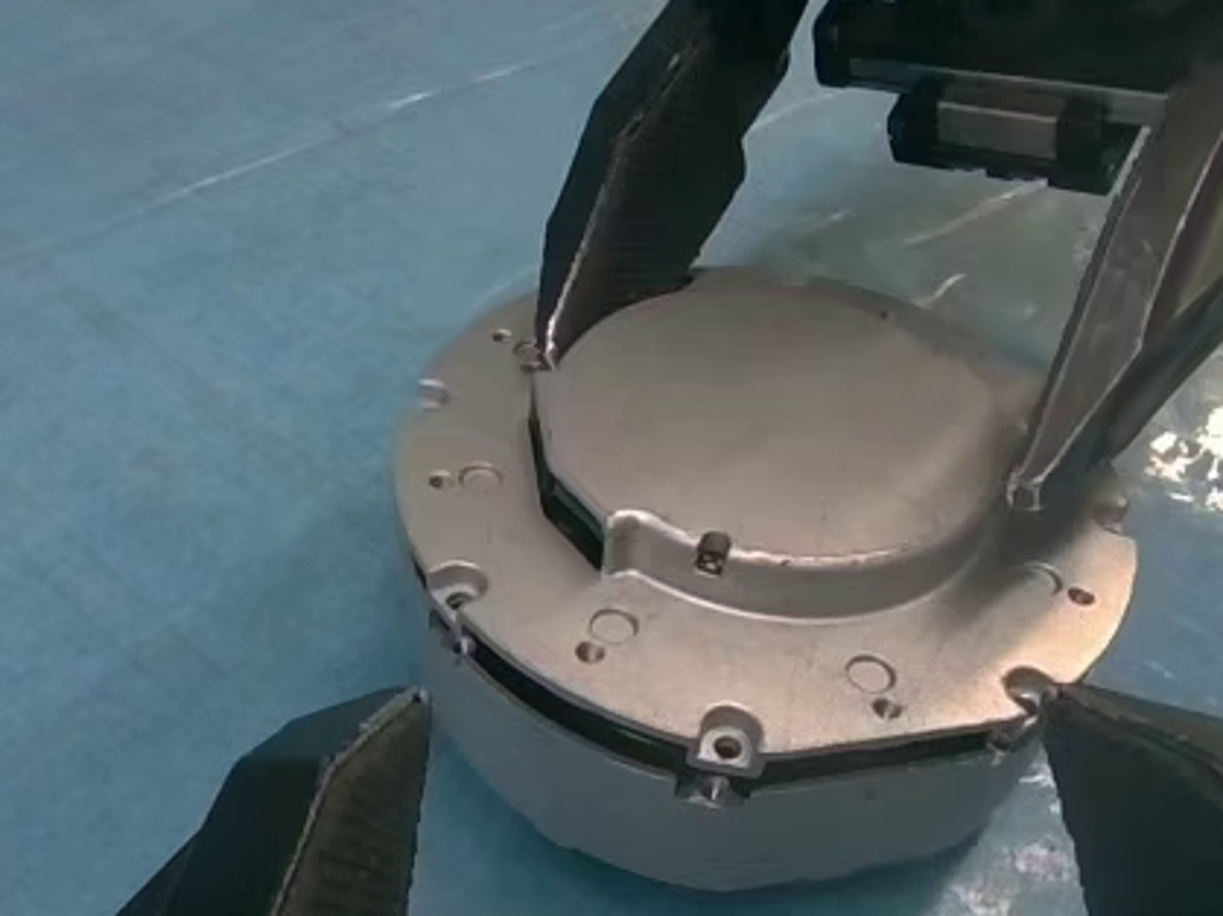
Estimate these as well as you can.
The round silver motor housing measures 8.5 cm across.
